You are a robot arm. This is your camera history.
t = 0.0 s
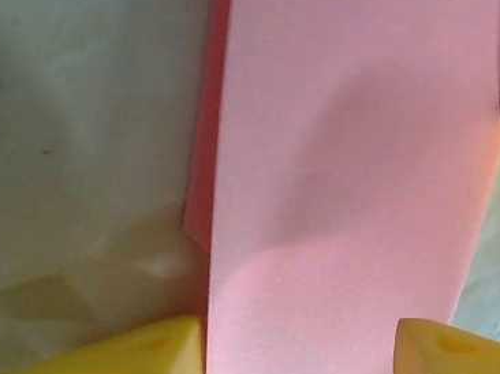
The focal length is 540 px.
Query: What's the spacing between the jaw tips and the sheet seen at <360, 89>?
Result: 0.047 m.
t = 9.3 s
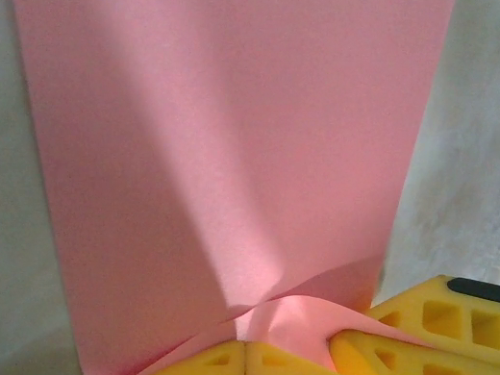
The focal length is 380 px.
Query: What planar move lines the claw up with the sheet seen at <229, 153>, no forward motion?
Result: Left: 0.003 m, up: 0.052 m.
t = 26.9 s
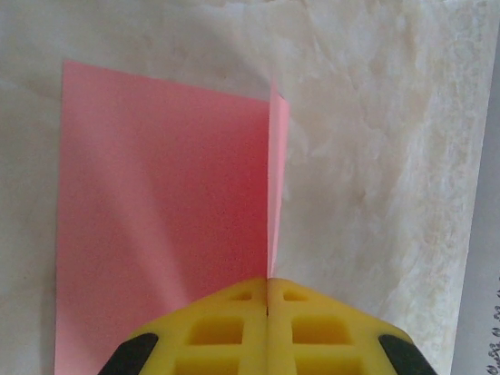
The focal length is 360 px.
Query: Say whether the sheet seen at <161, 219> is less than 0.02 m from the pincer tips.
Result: No.
